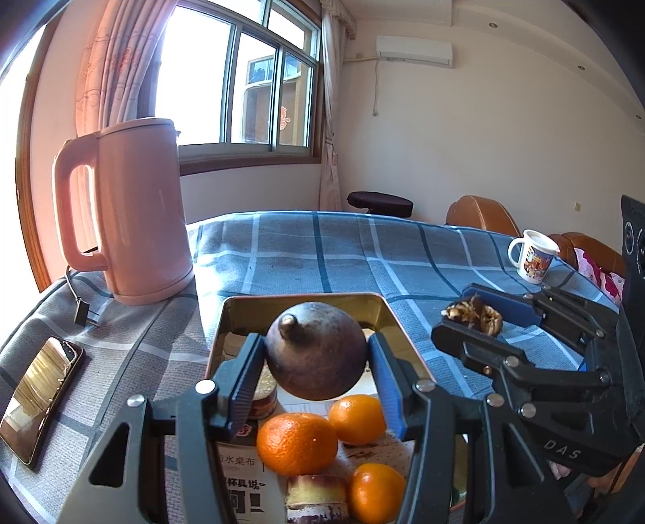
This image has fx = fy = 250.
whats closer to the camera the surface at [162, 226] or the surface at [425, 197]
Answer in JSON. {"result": "surface at [162, 226]"}
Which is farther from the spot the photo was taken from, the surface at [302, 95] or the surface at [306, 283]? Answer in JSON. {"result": "surface at [302, 95]"}
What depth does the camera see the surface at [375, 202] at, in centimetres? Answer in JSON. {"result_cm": 199.1}
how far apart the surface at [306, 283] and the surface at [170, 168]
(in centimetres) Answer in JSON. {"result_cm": 24.2}
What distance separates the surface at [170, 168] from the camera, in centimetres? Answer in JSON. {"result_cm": 25.5}
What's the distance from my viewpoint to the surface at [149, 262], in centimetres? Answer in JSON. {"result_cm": 25.6}
